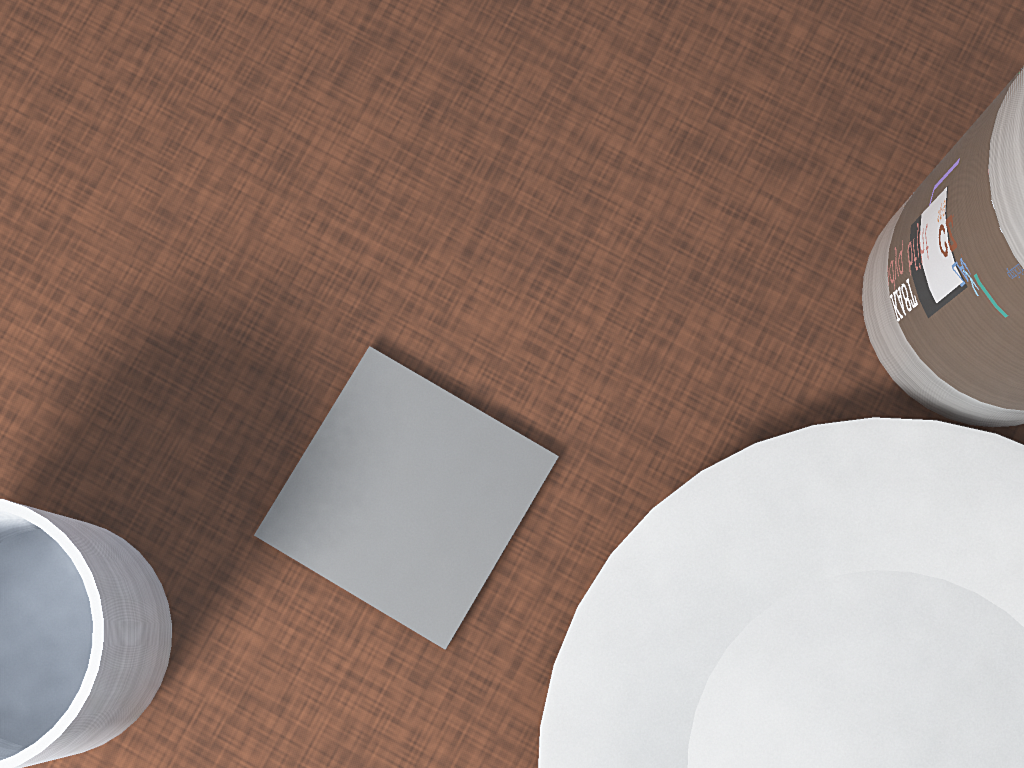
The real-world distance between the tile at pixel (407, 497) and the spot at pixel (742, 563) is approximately eleven centimetres.
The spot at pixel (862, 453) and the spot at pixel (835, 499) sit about two centimetres from each other.
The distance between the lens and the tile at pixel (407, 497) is fifty-five centimetres.
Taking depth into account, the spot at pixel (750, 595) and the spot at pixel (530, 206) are fifteen centimetres apart.
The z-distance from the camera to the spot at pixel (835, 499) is fifty-four centimetres.
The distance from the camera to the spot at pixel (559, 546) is fifty-five centimetres.
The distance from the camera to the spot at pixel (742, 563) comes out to fifty-four centimetres.
